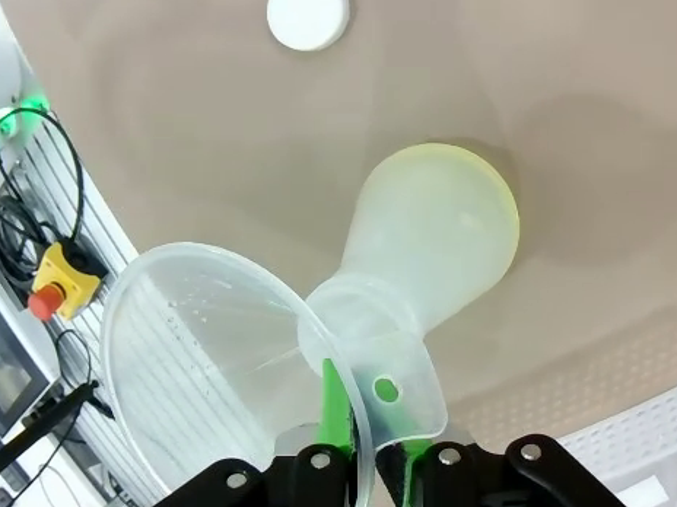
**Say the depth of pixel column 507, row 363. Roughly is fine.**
356 millimeters

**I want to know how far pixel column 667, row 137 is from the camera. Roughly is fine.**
271 millimeters

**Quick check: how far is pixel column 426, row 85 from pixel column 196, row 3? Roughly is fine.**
180 millimeters

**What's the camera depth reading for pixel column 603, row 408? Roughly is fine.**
341 millimeters

